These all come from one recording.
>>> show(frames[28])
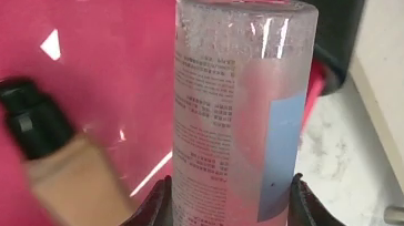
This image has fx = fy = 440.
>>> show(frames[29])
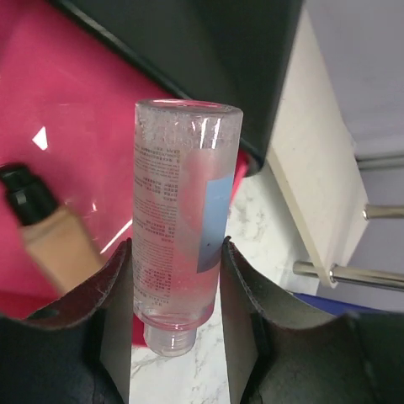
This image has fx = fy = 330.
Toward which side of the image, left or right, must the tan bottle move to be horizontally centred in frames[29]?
right
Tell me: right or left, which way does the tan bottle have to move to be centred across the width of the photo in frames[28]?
right
